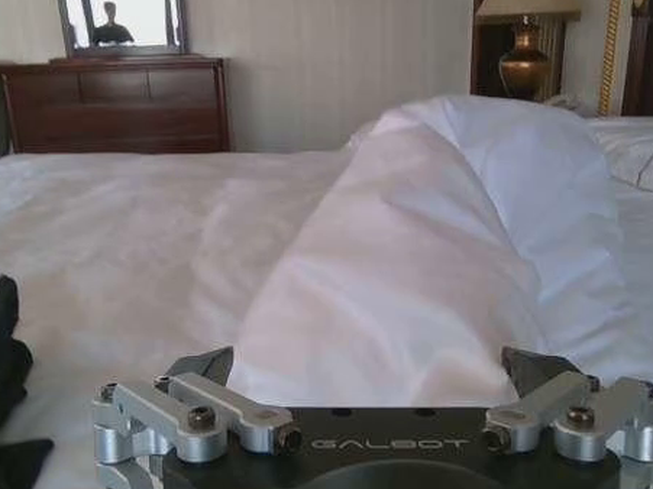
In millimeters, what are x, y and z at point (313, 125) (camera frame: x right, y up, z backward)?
(-84, 771, -3640)

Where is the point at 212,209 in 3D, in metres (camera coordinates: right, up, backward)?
(-0.217, 0.068, -1.082)

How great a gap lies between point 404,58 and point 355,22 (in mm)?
384

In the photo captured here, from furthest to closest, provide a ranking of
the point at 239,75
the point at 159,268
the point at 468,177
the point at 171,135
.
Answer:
the point at 239,75 → the point at 171,135 → the point at 159,268 → the point at 468,177

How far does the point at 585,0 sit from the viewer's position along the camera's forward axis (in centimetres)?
225.8

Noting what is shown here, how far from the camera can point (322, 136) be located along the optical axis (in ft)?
12.037

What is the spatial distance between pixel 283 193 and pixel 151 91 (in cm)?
218.4

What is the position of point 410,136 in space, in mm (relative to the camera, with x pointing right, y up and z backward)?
(64, 83, -432)

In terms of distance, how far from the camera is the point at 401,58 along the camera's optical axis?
3558 mm

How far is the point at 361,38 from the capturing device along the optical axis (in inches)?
137.64

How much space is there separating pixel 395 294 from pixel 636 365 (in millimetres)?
280

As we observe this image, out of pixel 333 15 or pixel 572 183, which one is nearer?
pixel 572 183

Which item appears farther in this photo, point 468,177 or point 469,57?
point 469,57

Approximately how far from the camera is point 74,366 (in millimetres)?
579

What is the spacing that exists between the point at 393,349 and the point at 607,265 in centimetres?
37.8

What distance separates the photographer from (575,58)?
7.804 feet

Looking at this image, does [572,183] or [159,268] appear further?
[159,268]

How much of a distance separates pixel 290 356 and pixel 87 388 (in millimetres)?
325

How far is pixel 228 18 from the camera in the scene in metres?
3.384

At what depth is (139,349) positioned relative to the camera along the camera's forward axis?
2.015 feet

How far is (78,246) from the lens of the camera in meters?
0.899

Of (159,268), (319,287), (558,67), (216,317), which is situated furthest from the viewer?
(558,67)

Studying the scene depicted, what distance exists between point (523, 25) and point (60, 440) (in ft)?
7.861
